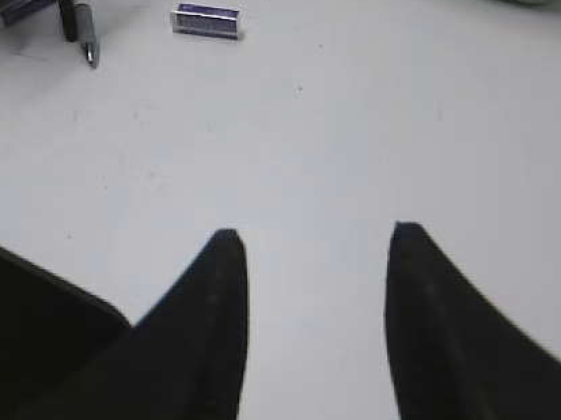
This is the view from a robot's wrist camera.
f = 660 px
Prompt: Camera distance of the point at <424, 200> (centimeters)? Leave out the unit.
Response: 38.9

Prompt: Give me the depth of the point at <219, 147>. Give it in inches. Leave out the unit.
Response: 16.2

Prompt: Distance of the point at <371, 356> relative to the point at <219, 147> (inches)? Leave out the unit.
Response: 6.1

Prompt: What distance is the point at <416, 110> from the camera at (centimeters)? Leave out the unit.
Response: 42.6

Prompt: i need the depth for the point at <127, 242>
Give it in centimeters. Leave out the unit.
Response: 37.7

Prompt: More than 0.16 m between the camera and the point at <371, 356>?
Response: yep

